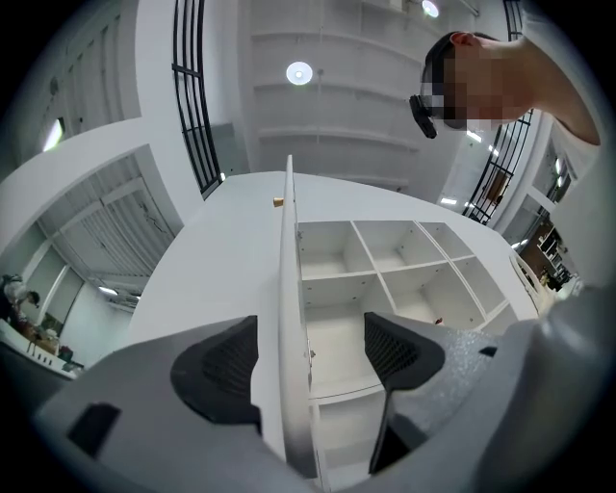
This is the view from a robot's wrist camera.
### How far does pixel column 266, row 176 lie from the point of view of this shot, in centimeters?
about 198.4 cm

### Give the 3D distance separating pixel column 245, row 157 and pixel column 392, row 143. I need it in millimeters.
about 4204 mm

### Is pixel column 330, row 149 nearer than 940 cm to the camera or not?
yep

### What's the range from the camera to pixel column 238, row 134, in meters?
about 2.630 m

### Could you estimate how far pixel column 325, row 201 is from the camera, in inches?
about 54.8 in

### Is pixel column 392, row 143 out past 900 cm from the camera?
nope

